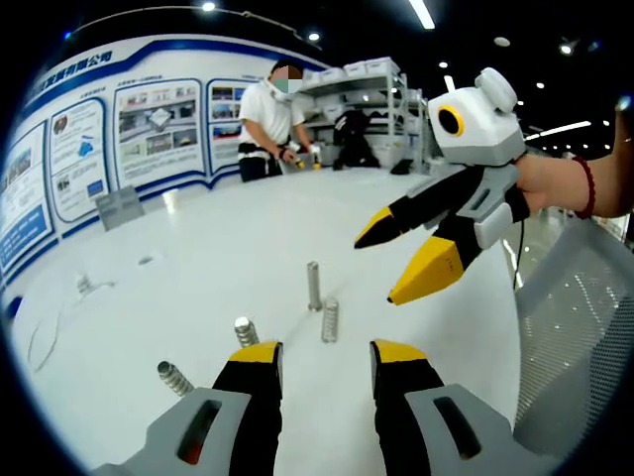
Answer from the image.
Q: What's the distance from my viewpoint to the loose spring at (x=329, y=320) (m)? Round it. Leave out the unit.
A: 0.20
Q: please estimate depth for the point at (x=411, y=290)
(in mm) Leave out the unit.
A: 109
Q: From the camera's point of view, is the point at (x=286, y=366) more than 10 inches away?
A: nope
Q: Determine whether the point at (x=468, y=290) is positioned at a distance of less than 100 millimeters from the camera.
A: nope
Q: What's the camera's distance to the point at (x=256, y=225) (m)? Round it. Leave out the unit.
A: 0.48
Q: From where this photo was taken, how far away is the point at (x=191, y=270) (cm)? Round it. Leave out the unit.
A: 30
